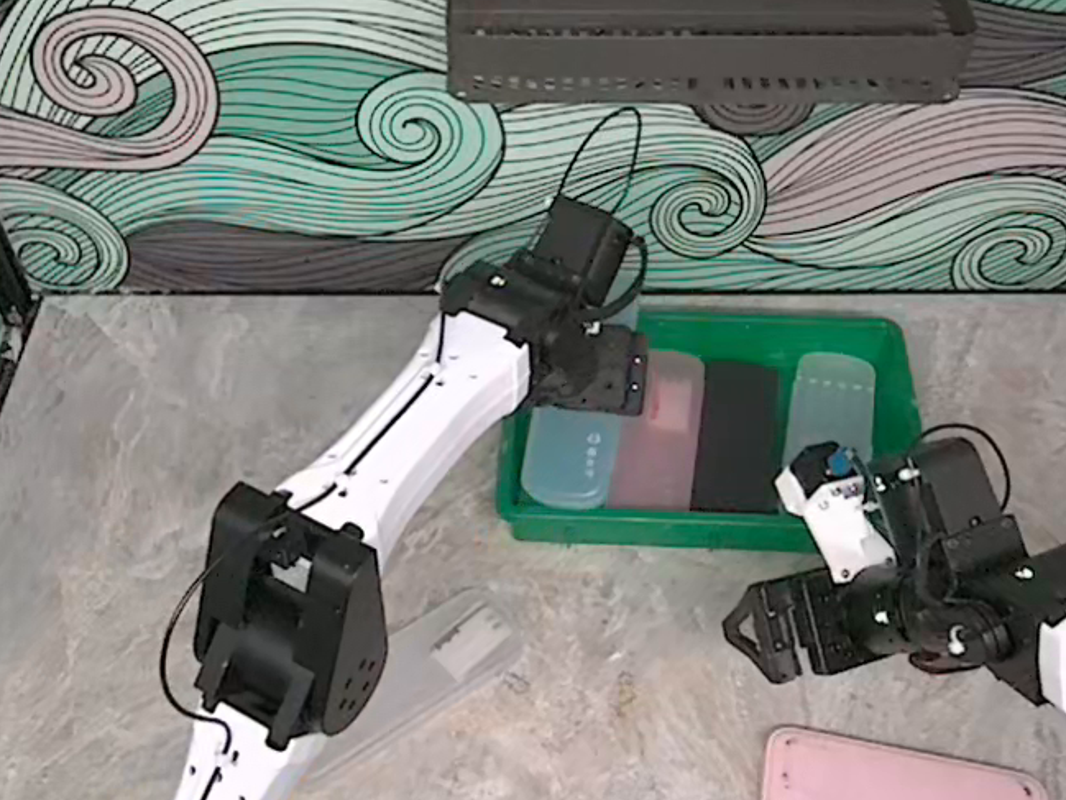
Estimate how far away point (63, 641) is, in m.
0.98
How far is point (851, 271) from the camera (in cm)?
126.2
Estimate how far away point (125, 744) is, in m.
0.93
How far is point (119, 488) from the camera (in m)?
1.09
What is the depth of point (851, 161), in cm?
116.3
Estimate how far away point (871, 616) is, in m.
0.76
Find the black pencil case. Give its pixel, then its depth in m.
(736, 434), 1.106 m
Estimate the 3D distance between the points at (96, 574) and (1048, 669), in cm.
76.3
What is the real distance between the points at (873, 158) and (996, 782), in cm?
58.6
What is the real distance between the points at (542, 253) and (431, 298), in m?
0.45
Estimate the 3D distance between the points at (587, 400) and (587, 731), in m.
0.26
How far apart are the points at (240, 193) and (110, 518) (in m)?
0.35
